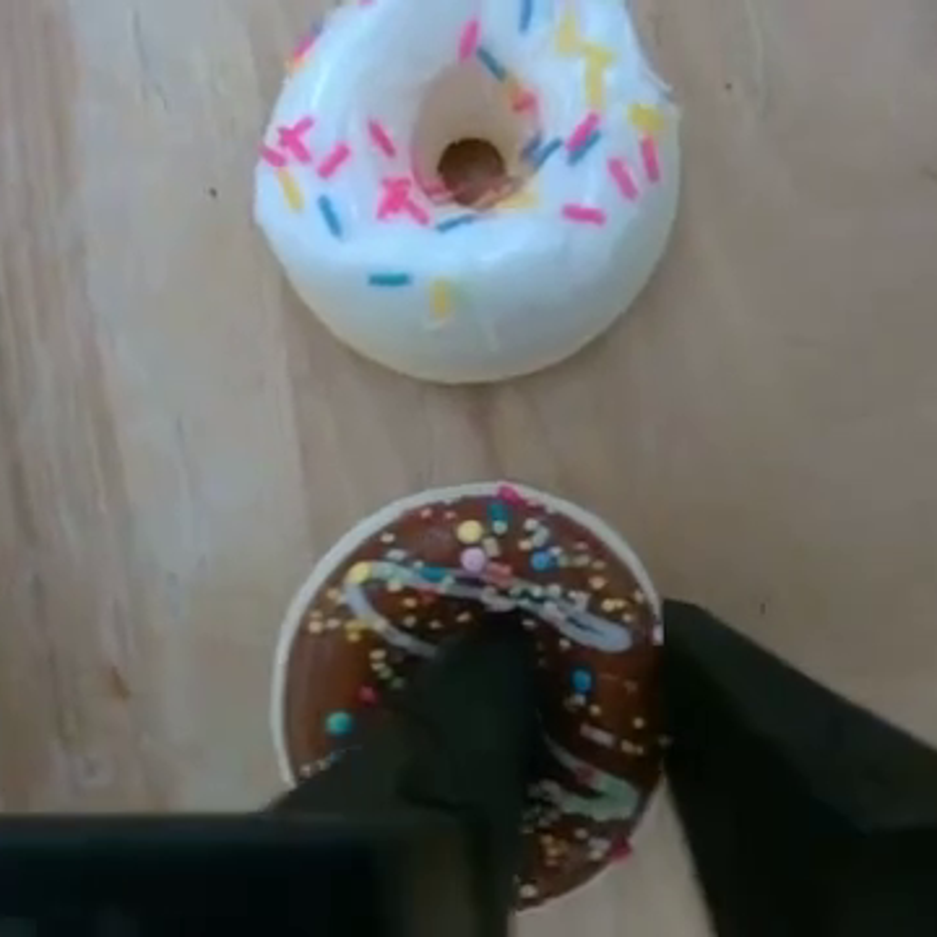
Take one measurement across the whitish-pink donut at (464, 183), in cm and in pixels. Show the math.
Real size ≈ 4.9 cm
Edge pixels: (256, 191), (678, 191)
Size in the image = 678 - 256 = 422 px
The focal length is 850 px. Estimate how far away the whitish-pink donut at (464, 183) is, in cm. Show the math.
Distance = focal length · real size / size in the image = 850 · 4.9 / 422 = 9.9 cm
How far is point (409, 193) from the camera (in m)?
0.097
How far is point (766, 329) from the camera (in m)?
0.112
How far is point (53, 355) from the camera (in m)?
0.115
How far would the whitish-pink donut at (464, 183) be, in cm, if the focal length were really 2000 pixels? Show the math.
Distance = focal length · real size / size in the image = 2000 · 4.9 / 422 = 23.2 cm
